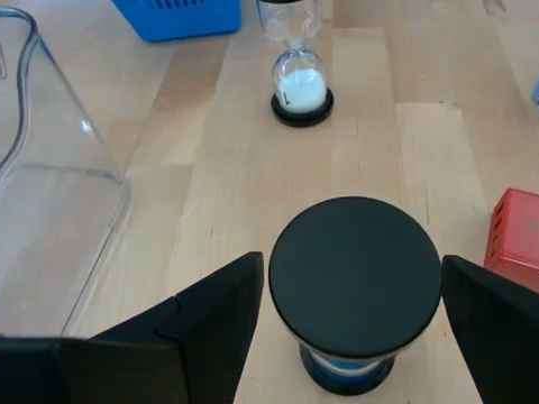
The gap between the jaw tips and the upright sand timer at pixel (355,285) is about 0.9 centimetres.
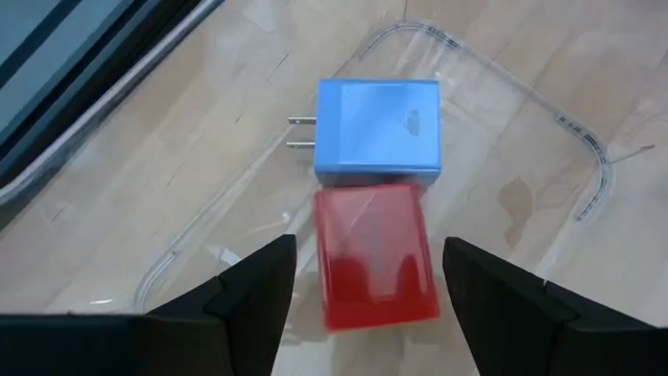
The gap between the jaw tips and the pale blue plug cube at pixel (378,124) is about 6.5 centimetres.
